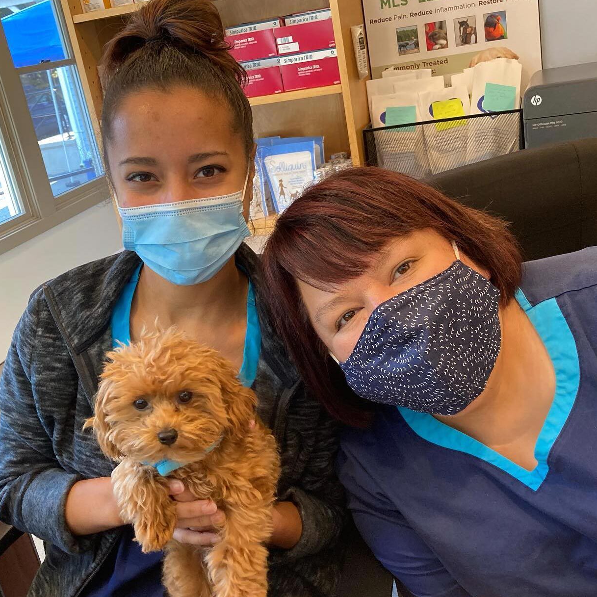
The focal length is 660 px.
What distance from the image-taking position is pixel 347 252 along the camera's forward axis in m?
1.17

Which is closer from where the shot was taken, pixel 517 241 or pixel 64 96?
pixel 517 241

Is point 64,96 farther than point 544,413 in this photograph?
Yes

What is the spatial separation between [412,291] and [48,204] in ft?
15.5

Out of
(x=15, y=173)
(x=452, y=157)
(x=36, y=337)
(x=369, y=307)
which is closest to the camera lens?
(x=369, y=307)

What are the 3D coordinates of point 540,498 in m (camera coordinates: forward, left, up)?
(1.18, -0.44, -0.36)

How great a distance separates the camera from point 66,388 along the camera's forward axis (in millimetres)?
1389

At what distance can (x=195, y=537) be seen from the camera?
1.24 m

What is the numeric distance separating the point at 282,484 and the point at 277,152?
2.05 m

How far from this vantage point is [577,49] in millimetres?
2988

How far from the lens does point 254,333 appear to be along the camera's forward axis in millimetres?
1427

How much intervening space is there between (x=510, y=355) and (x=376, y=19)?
95.9 inches

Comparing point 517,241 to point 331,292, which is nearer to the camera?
point 331,292

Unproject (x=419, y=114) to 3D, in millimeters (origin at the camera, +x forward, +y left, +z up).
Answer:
(3011, -555, 844)

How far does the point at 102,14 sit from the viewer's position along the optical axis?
3111mm

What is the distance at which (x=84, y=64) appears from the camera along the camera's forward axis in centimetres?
327

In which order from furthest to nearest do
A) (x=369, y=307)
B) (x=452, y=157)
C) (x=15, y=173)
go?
(x=15, y=173), (x=452, y=157), (x=369, y=307)

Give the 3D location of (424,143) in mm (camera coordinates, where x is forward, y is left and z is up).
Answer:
(2924, -560, 687)

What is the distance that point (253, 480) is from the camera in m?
1.26

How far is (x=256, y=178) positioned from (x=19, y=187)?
2.73 metres

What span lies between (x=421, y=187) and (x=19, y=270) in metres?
4.30

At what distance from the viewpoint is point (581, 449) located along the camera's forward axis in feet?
3.81

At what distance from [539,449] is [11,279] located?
443 centimetres
